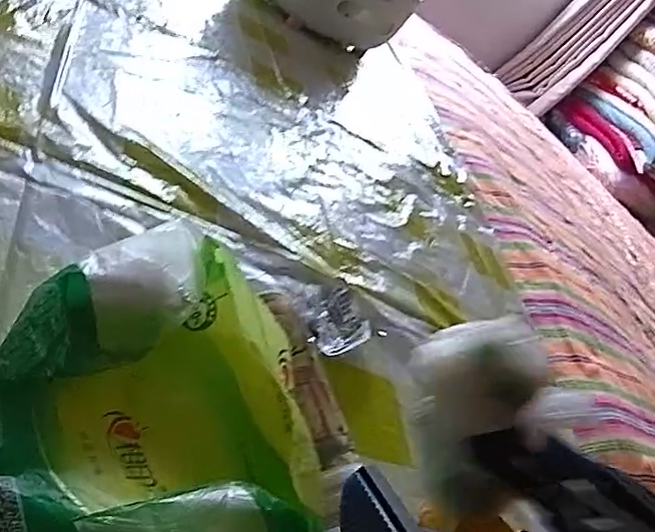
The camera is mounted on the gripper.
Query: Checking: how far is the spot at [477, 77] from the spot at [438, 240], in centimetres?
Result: roughly 102.9 centimetres
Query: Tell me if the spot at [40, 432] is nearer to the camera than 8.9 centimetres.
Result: no
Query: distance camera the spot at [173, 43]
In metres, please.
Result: roughly 0.452 metres
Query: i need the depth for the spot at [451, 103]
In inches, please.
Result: roughly 40.0 inches
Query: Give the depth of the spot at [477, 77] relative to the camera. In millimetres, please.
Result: roughly 1423 millimetres
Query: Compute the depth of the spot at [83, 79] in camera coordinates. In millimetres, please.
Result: roughly 335 millimetres
